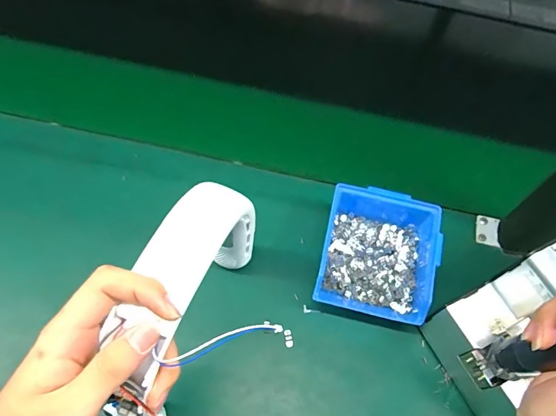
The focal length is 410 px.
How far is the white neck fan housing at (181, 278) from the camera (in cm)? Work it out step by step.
Edge pixels: (255, 210), (126, 385)
Physical span ≈ 18.3 cm
Span in pixels = sqrt((255 - 126)^2 + (385 - 210)^2) = 217 px
Distance from the camera = focal length * physical span / span in pixels = 410 * 18.3 / 217 = 34.6 cm
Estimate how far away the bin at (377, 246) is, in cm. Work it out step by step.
Edge pixels: (393, 191), (367, 315)
Physical span ≈ 14.2 cm
Span in pixels = sqrt((393 - 367)^2 + (315 - 191)^2) = 127 px
Distance from the camera = focal length * physical span / span in pixels = 410 * 14.2 / 127 = 45.8 cm
